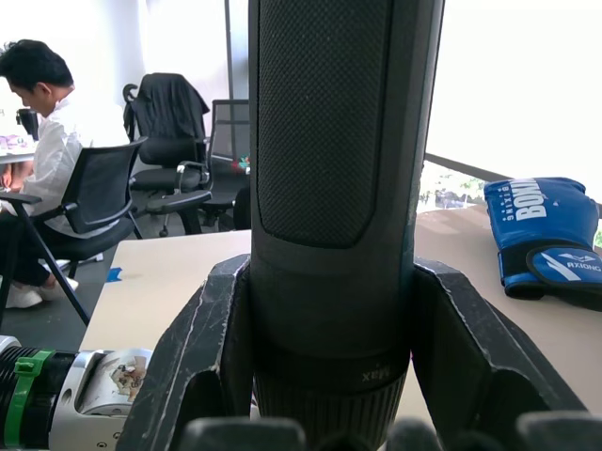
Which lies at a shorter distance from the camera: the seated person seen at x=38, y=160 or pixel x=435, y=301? Pixel x=435, y=301 is nearer the lens.
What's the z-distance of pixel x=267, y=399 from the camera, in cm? 9 cm.
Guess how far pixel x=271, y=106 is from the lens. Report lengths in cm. The camera is 6 cm from pixel x=271, y=106.
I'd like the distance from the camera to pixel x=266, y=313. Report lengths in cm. 8 cm from the camera.
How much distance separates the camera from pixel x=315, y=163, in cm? Around 6 cm.
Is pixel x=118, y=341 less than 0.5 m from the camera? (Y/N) Y
